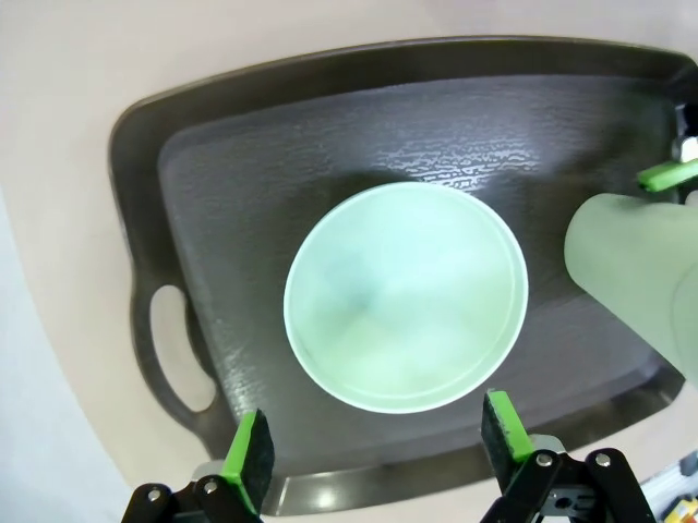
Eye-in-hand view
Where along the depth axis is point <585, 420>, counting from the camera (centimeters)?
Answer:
approx. 26.4 centimeters
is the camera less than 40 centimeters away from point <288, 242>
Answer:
yes
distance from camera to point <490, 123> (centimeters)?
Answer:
approx. 20.3 centimeters
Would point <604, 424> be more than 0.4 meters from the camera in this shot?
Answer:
no
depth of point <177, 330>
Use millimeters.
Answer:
approx. 231 millimeters
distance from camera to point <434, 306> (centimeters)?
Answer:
approx. 22.0 centimeters
